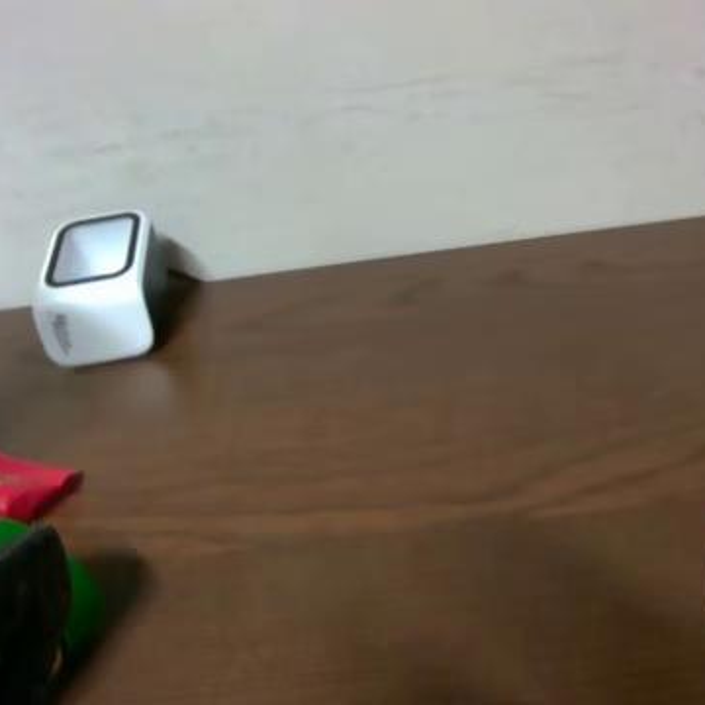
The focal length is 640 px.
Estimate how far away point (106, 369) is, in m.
0.503
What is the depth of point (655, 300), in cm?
47.0
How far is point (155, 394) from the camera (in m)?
0.460
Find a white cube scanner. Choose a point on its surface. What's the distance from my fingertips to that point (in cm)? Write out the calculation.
Where the fingertips would meet: at (380, 583), depth ≈ 9.5 cm
White cube scanner: at (102, 277), depth ≈ 49.3 cm
Forward = object depth − fingertip depth = 49.3 − 9.5 = 39.8 cm
Right of the fingertips ≈ -21.7 cm
Down from the fingertips ≈ -9.1 cm
Straight-line distance = √(forward² + right² + down²) = √(39.8² + (-21.7)² + (-9.1)²) = 46.2 cm
